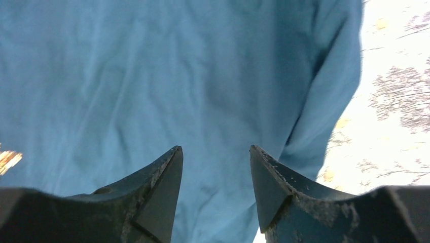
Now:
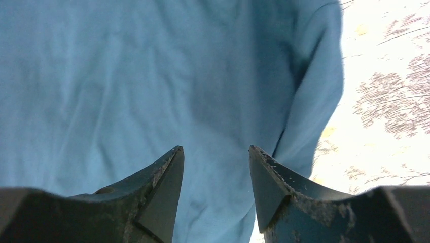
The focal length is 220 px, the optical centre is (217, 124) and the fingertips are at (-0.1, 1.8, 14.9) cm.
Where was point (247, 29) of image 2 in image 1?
[268, 17]
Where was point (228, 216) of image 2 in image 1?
[238, 201]
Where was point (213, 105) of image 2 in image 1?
[230, 90]
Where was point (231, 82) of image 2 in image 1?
[249, 68]
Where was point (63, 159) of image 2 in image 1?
[80, 139]
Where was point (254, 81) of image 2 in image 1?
[273, 68]
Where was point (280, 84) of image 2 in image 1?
[297, 73]
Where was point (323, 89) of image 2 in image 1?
[341, 76]
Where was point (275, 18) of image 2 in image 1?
[297, 8]
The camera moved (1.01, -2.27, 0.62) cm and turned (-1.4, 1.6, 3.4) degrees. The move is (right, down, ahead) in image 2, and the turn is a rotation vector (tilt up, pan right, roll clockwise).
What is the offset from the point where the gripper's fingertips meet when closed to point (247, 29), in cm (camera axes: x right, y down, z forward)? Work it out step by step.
Same point in image 1: (268, 17)
Lens distortion: small
With the camera's turn undone = (268, 17) rotated by (1.4, -1.6, -3.4) degrees = (256, 8)
Parallax in y = 8 - 29 = -21 px
Pixels from centre = 8 - 124 = -116 px
Depth = (focal length · move down - pixels from centre · move ahead) / parallax = (220 · (-2.27) - (-116) · 0.62) / (-21) = (-499.4 - (-71.92)) / (-21) = -427.48 / (-21) = 20.4 cm
Right of the camera = (x - centre x) · depth / focal length = (247 - 217) · 20.4 / 220 = 2.8 cm
Down from the camera = (y - centre y) · depth / focal length = (29 - 124) · 20.4 / 220 = -8.8 cm
Offset = (right, down, depth) - fingertips = (2.8, -8.8, 20.4) - (-0.1, 1.8, 14.9) = (2.9, -10.6, 5.5) cm
Between the fingers? no
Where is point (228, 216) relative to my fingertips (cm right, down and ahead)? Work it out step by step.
Same point in image 1: (238, 201)
Lens distortion: small
With the camera's turn undone = (238, 201) rotated by (1.4, -1.6, -3.4) degrees = (236, 194)
Parallax in y = 194 - 216 = -22 px
Pixels from centre = 194 - 124 = 70 px
Depth = (focal length · move down - pixels from centre · move ahead) / parallax = (220 · (-2.27) - 70 · 0.62) / (-22) = (-499.4 - 43.4) / (-22) = -542.8 / (-22) = 24.7 cm
Right of the camera = (x - centre x) · depth / focal length = (228 - 217) · 24.7 / 220 = 1.2 cm
Down from the camera = (y - centre y) · depth / focal length = (216 - 124) · 24.7 / 220 = 10.3 cm
Offset = (right, down, depth) - fingertips = (1.2, 10.3, 24.7) - (-0.1, 1.8, 14.9) = (1.3, 8.5, 9.8) cm
Between the fingers? no
